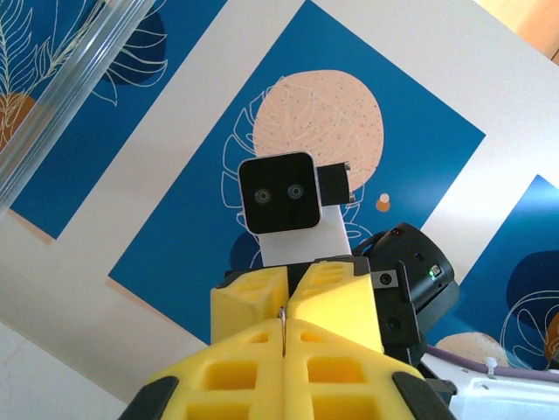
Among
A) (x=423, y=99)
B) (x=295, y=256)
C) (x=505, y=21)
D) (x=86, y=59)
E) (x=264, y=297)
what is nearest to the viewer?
(x=264, y=297)

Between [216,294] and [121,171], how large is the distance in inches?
22.14

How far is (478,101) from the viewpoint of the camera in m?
0.632

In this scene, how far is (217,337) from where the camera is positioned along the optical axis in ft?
0.388

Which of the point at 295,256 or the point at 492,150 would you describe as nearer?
the point at 295,256

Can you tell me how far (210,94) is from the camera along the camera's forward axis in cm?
61.3

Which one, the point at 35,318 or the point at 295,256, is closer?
the point at 295,256

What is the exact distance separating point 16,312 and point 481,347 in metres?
0.859

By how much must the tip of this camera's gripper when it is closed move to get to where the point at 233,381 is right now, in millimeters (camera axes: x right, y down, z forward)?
(-12, 2, -20)

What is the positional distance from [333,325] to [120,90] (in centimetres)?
63.4

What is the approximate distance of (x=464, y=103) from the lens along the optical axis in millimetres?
631

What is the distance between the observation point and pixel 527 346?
649mm

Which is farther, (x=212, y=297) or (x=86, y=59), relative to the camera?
(x=86, y=59)

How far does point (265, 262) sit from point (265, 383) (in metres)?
0.133

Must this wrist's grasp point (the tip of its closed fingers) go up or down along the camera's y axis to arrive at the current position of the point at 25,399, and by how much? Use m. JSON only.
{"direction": "down", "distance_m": 0.220}

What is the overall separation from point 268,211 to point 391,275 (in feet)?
0.238

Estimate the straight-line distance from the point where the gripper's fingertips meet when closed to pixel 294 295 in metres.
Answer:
0.017

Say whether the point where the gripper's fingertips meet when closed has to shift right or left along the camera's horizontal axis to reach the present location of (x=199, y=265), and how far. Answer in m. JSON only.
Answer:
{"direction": "left", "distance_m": 0.147}

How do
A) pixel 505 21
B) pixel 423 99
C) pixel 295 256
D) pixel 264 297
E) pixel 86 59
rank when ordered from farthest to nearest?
pixel 505 21, pixel 423 99, pixel 86 59, pixel 295 256, pixel 264 297

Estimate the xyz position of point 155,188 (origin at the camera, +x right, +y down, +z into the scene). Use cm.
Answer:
(-22.2, -3.7, 61.4)

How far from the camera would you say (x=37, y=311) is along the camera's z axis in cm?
61.0

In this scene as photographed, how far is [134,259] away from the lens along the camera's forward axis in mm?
616

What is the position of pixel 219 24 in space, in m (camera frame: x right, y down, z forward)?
(-0.108, -0.329, 0.609)

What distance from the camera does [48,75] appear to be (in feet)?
1.816

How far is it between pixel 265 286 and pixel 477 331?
67.6cm

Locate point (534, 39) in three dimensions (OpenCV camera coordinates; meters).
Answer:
(0.655, -0.435, 0.874)

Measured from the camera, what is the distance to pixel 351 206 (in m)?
0.628
